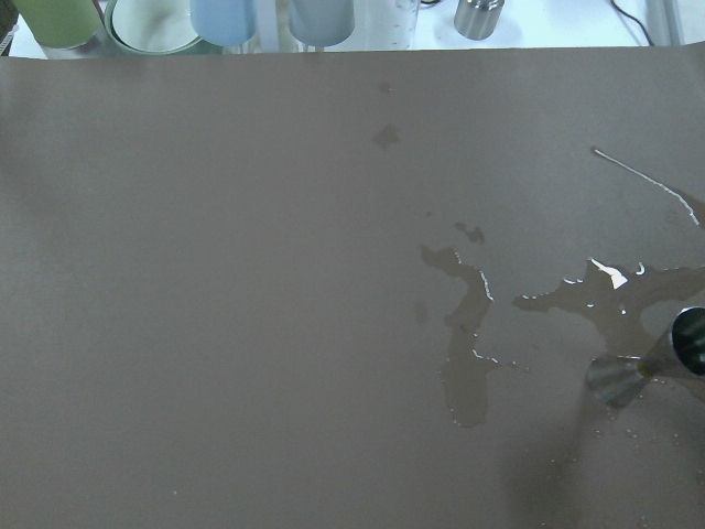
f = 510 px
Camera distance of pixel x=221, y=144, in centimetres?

48.8

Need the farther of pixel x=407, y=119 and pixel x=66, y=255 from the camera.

pixel x=407, y=119

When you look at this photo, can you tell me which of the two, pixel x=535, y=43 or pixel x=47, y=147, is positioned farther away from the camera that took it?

pixel x=535, y=43

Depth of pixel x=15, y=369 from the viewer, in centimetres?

39.9

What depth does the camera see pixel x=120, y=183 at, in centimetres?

46.7

